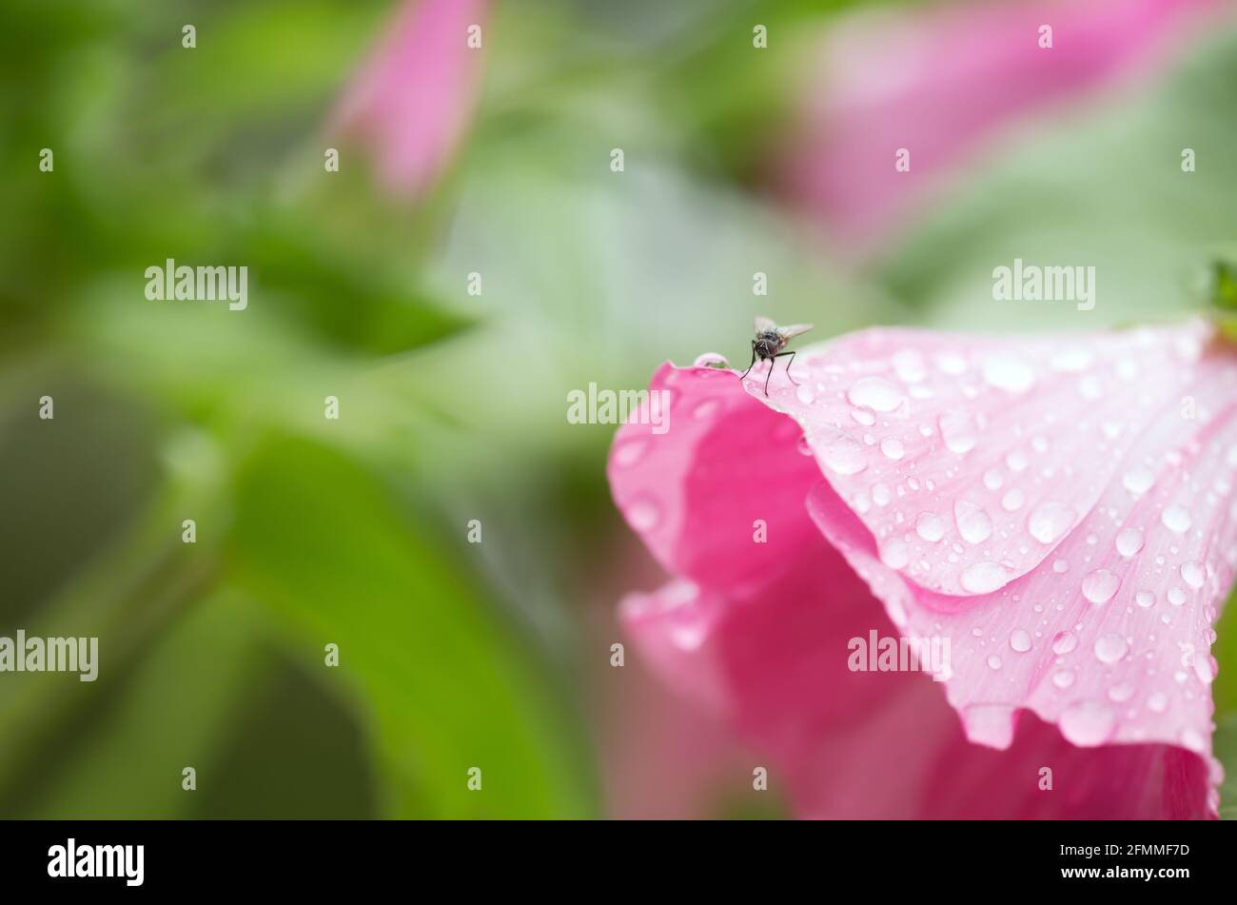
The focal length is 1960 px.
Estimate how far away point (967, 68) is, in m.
0.228
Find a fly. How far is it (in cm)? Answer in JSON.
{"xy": [774, 346], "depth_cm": 14.1}
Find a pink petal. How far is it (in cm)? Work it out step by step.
Location: (878, 711)
Edges: (621, 607), (1200, 815)
Size in pixels = √((1200 - 621)² + (815 - 607)²) = 615 px
Real size ≈ 4.8 cm
Distance from the camera = focal length · real size / size in pixels = 1960 · 4.8 / 615 = 15.3 cm
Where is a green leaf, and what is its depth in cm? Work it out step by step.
Location: (404, 640)
Edges: (252, 455), (549, 815)
Size in pixels = √((549 - 252)² + (815 - 455)²) = 467 px
Real size ≈ 4.2 cm
Distance from the camera = focal length · real size / size in pixels = 1960 · 4.2 / 467 = 17.6 cm
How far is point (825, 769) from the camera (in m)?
0.158
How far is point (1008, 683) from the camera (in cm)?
12.7
